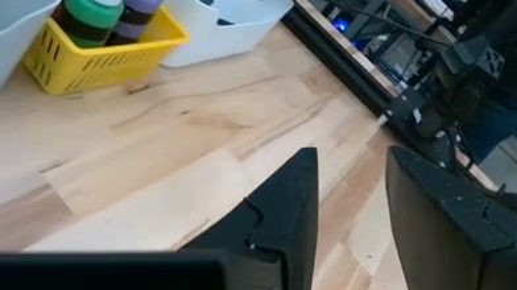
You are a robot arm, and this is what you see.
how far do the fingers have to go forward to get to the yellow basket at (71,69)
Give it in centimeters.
17.1
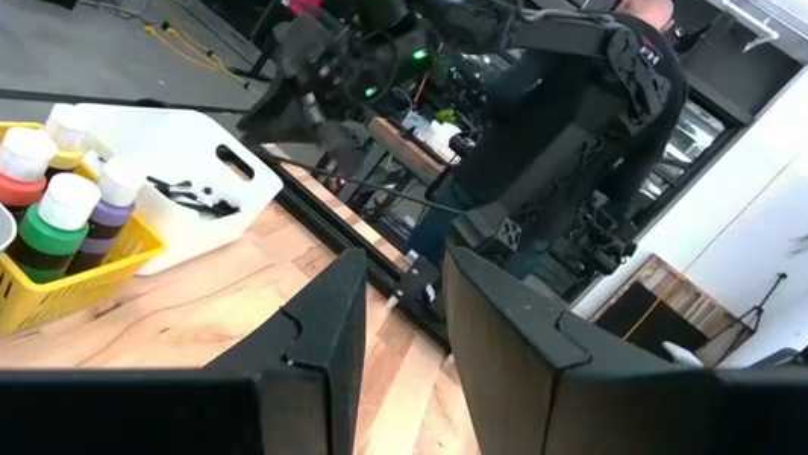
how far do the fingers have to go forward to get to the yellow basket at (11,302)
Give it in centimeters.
13.7
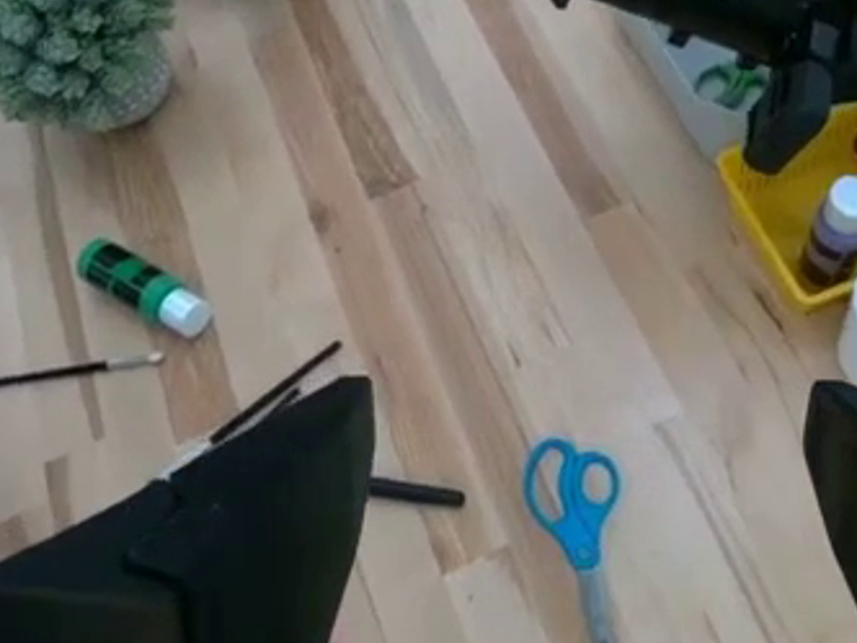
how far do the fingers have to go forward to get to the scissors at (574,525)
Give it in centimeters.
31.4
